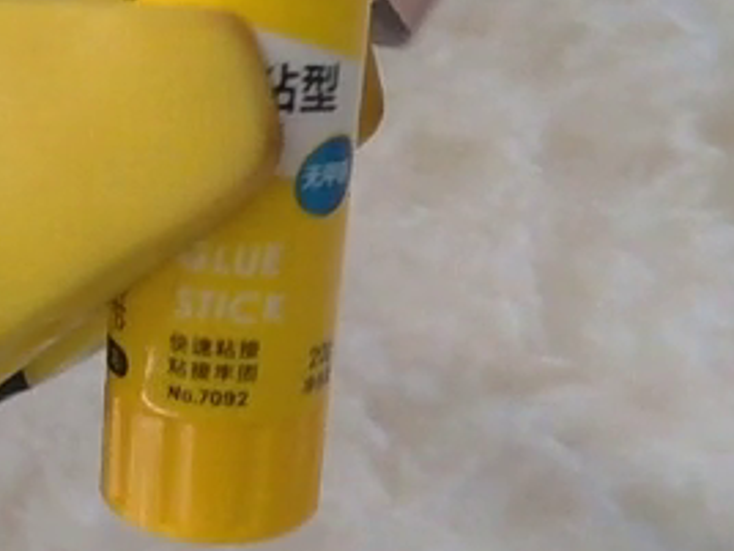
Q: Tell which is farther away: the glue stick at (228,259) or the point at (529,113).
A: The point at (529,113) is more distant.
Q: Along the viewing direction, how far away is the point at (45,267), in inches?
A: About 3.5 in.
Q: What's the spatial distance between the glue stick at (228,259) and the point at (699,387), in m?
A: Straight line: 0.362 m.
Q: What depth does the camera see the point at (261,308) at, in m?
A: The camera is 0.105 m from the point at (261,308).
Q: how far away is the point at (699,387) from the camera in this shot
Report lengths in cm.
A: The camera is 43.2 cm from the point at (699,387).
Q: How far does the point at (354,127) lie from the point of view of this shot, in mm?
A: Approximately 109 mm.
